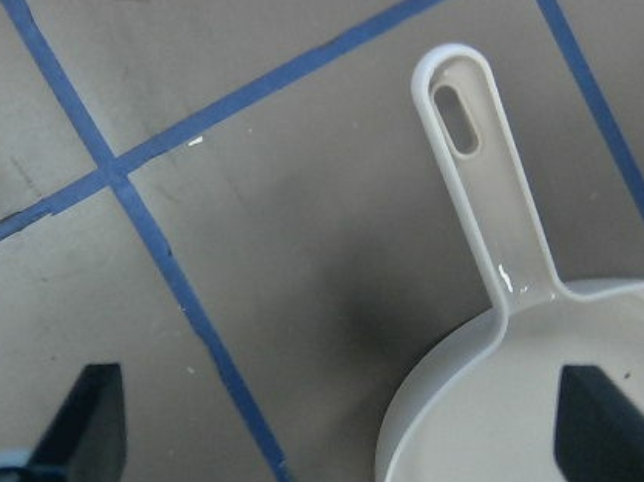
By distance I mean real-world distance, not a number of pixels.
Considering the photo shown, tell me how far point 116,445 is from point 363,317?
24.7 cm

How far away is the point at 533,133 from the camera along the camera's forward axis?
380 mm

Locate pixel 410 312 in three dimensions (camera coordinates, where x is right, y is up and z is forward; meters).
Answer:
(0.046, -0.037, 0.377)

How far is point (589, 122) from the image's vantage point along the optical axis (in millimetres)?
384

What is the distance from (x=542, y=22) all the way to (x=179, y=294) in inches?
9.31

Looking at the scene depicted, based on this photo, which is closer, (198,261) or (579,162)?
(198,261)

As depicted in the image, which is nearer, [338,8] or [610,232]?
[338,8]

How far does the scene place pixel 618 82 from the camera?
385 millimetres

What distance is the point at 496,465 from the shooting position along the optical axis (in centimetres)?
38.4

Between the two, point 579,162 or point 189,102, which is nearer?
point 189,102

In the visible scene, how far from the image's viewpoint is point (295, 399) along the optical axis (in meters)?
0.37

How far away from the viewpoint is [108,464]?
0.419ft

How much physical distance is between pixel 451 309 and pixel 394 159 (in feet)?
0.28

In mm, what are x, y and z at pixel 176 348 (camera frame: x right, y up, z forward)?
(-74, -55, 364)

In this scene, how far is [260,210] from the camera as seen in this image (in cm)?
36.4

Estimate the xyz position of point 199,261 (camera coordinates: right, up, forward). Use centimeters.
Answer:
(-6.2, -1.1, 36.1)

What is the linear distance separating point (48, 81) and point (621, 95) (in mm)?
298

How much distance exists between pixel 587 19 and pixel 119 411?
337 mm

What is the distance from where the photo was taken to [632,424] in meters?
0.12

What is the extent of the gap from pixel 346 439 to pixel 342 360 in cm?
4.1

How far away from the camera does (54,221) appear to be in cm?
35.4
